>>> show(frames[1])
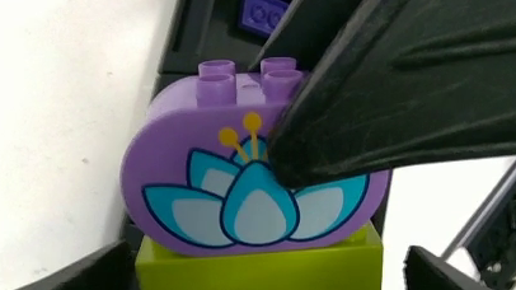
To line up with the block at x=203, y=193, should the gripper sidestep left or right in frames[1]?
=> left
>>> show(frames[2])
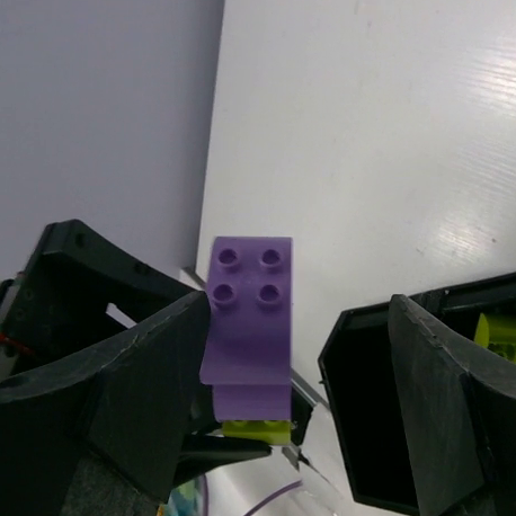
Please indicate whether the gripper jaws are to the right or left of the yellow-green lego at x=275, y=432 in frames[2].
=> right
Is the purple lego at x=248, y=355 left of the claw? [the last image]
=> yes
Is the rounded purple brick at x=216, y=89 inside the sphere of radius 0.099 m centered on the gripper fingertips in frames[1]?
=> yes
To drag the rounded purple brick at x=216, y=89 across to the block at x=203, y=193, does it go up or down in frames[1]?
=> down
